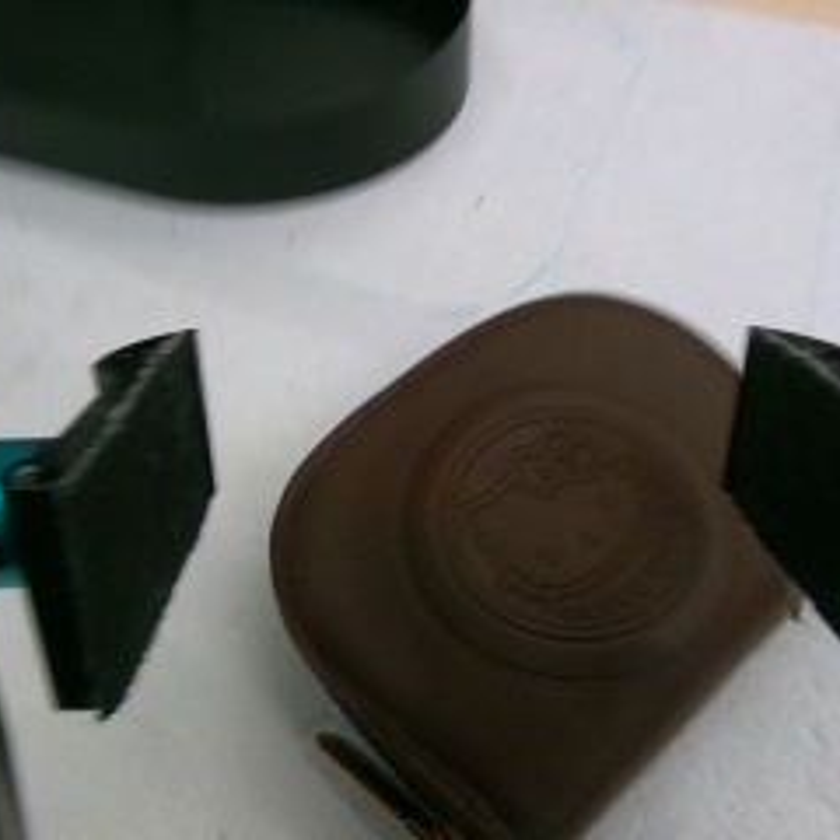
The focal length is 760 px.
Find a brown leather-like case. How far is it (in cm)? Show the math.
Position in the image: (530, 582)
Opposite edges: (385, 390), (699, 705)
Span in pixels = √((699 − 385)² + (705 − 390)²) = 445 px
Actual span ≈ 8.1 cm
Depth = focal length × actual span ÷ span in pixels = 760 × 8.1 ÷ 445 = 13.8 cm
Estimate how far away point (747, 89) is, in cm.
26.8
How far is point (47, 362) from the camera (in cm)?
20.3
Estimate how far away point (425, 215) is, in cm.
23.3
